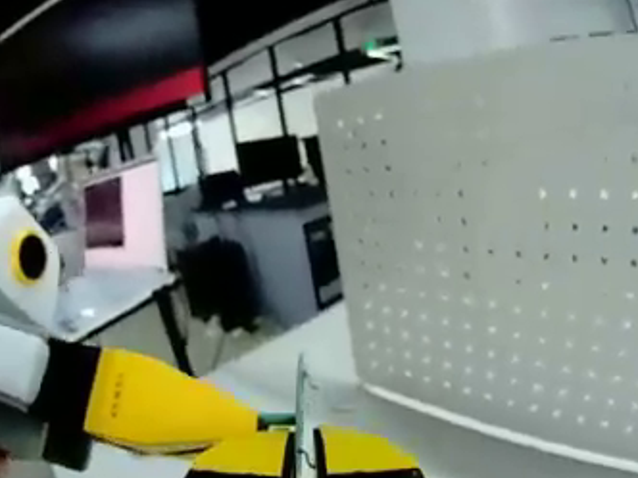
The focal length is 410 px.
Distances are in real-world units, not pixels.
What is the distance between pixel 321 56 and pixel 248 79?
1271 millimetres

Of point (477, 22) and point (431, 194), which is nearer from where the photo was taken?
point (431, 194)

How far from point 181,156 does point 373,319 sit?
5.619 metres

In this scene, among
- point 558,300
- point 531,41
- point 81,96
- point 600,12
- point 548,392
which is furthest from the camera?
point 531,41

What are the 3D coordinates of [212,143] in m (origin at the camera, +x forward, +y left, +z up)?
(5.478, 1.491, 1.352)

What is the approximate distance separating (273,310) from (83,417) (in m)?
2.628

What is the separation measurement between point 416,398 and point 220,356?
204.1 centimetres

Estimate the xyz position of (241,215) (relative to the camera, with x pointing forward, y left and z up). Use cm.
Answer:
(265.6, 51.3, 15.2)

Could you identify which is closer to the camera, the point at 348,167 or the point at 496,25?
the point at 348,167

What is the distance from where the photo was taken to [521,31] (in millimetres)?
2224

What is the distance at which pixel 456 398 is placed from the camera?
404 millimetres

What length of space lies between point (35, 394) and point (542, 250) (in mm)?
339

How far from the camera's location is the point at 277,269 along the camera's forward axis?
100.12 inches

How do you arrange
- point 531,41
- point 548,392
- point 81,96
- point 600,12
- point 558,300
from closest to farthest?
point 558,300 < point 548,392 < point 81,96 < point 600,12 < point 531,41

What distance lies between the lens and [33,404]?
0.287 ft

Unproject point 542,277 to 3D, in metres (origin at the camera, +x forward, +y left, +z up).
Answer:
(0.305, -0.188, -0.032)

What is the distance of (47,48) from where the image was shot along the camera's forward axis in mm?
645

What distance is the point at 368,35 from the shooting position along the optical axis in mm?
3600

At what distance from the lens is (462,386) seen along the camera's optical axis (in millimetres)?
395

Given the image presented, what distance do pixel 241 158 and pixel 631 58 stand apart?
2943 millimetres

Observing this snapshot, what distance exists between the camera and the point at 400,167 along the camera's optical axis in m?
0.384

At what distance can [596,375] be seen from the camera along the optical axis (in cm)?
28.0
